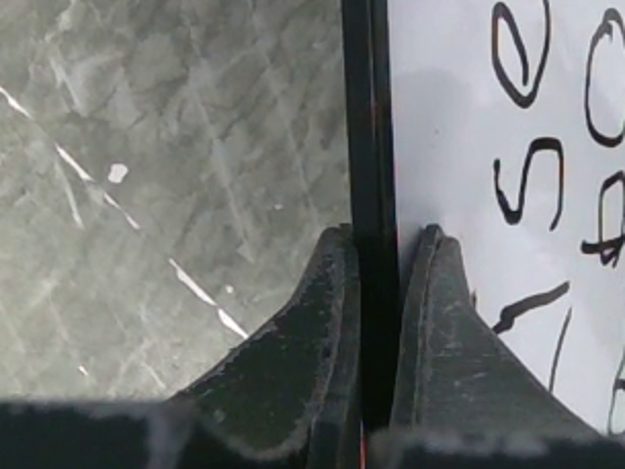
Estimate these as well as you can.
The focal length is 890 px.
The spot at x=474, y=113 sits 15.6cm from the camera.
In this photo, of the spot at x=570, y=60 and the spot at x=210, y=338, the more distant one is the spot at x=210, y=338.
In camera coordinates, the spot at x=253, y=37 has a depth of 33.4cm.
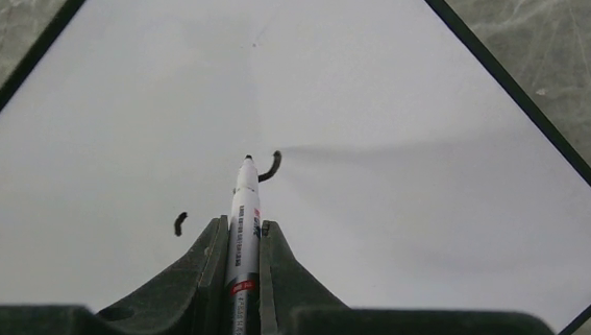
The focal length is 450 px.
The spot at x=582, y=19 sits 30.9cm from the camera.
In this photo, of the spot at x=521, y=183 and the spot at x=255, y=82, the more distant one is the spot at x=521, y=183.
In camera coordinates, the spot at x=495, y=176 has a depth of 22.0cm.
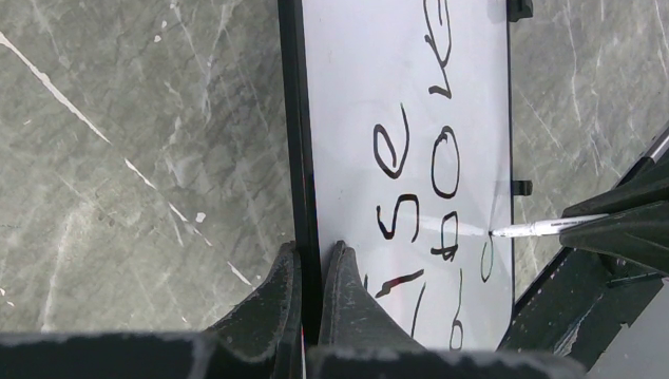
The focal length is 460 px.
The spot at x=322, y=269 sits 11.5cm from the camera.
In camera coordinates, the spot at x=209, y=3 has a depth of 31.4cm.
